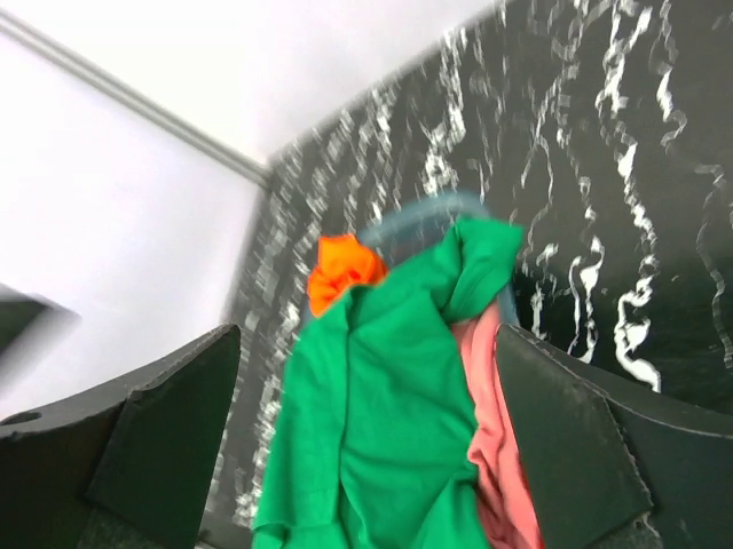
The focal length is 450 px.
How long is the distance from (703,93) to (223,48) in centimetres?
68.5

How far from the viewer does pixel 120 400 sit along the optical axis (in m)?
0.085

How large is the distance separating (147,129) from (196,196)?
6.10 inches

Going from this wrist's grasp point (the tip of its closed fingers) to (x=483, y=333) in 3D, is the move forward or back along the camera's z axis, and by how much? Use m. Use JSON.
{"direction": "forward", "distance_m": 0.181}

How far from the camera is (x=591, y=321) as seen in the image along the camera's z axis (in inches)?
13.93

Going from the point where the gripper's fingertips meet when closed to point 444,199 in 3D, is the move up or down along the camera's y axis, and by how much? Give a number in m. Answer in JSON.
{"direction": "up", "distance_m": 0.094}

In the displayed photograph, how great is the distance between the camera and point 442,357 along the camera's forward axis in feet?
1.129

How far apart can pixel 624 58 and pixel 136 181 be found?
809mm

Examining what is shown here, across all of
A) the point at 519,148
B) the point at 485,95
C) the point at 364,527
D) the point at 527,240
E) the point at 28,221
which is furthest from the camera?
the point at 28,221

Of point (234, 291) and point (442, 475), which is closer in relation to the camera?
point (442, 475)

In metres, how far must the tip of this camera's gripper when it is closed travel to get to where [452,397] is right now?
0.192

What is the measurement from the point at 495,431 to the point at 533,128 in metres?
0.343

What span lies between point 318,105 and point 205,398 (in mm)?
805

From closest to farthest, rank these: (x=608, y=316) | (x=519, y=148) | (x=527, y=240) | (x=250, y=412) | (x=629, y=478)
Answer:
(x=629, y=478), (x=608, y=316), (x=527, y=240), (x=519, y=148), (x=250, y=412)

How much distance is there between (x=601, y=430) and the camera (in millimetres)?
83

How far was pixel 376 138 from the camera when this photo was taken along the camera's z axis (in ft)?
2.328

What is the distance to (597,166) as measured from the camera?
0.404 meters

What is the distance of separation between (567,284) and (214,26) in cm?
66.9

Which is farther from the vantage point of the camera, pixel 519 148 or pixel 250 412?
pixel 250 412

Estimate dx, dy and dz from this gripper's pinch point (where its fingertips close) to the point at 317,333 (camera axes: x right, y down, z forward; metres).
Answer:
(-0.044, 0.027, 0.238)

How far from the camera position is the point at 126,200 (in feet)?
2.724

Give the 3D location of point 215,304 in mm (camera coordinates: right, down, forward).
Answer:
(-316, 52, 913)

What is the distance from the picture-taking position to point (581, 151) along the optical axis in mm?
424

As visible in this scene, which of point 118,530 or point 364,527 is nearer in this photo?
point 118,530

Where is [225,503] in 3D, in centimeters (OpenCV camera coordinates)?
(-20.2, 31.0, 61.4)

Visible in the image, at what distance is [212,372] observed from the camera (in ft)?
0.411

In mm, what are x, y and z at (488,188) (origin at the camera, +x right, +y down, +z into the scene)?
(129, -100, 492)
